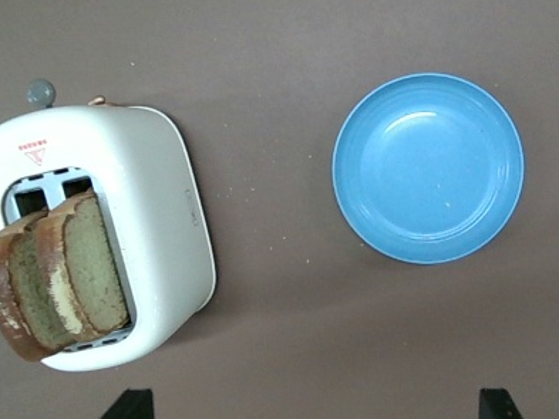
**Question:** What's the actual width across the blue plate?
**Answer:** 198mm

